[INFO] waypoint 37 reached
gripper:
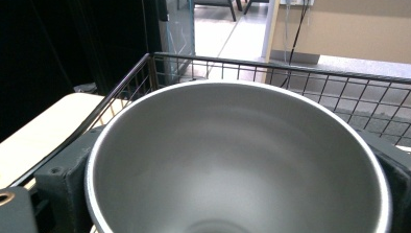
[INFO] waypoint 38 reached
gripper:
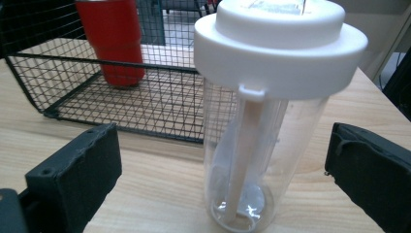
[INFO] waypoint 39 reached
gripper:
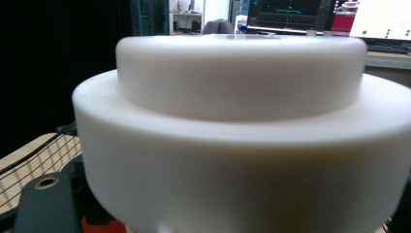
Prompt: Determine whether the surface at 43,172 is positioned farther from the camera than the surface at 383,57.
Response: nope

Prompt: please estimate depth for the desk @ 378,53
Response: Depth: 53.1 in.

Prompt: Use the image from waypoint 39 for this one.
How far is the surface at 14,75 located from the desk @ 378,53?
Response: They're about 82.2 in apart.

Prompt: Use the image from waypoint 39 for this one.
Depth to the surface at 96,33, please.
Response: Maybe 46.5 in.

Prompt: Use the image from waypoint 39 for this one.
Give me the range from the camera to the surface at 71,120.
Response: Approximately 55.4 in.

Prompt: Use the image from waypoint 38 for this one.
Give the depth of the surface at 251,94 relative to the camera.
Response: The surface at 251,94 sits about 3.8 in away.

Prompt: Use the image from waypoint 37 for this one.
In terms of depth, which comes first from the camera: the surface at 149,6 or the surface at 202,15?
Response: That would be the surface at 149,6.

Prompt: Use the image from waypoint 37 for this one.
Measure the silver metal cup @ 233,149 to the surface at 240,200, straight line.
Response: The distance is about 1.1 in.

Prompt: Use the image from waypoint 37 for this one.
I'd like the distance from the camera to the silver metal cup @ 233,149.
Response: The camera is 4.4 in from the silver metal cup @ 233,149.

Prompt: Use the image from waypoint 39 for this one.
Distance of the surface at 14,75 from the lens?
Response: 40.5 in from the camera.

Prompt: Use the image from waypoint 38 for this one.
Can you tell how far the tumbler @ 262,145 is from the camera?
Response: 4.7 in.

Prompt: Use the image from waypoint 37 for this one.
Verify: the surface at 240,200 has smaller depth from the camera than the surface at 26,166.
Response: yep

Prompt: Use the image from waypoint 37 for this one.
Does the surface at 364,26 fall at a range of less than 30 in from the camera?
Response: nope

